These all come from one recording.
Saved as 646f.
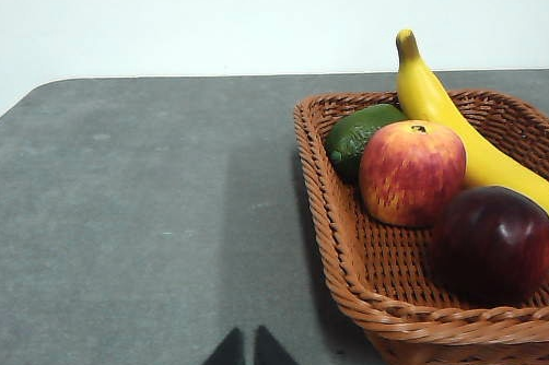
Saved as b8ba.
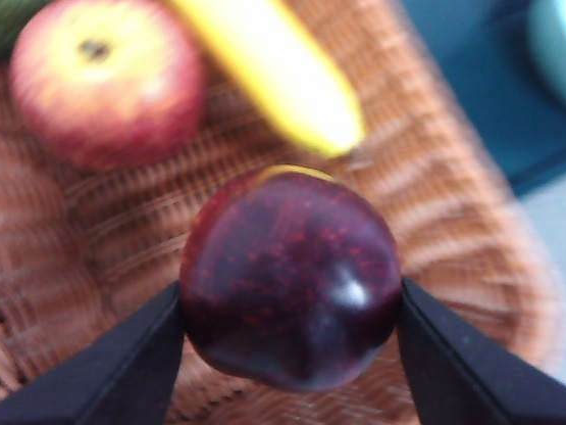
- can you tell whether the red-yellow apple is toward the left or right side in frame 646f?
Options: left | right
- right
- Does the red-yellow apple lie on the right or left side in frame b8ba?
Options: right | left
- left
